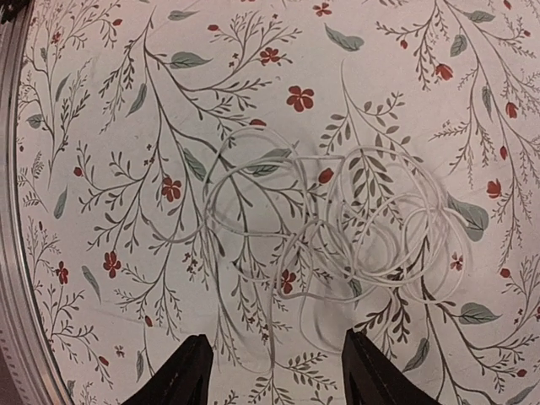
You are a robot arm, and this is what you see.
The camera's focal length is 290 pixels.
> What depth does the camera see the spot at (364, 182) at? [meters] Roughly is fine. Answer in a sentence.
The camera is separated from the spot at (364, 182) by 0.15 meters.
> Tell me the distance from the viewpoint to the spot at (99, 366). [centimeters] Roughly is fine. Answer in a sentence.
Looking through the camera, the spot at (99, 366) is about 18 centimeters away.
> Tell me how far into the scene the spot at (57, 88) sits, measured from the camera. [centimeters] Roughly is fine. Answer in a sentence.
The distance between the lens and the spot at (57, 88) is 20 centimeters.
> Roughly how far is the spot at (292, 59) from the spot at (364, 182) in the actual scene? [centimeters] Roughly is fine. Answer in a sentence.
In the real scene, the spot at (292, 59) and the spot at (364, 182) are separated by 9 centimeters, point to point.
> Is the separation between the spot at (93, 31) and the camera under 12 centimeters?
no
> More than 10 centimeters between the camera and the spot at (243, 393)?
yes
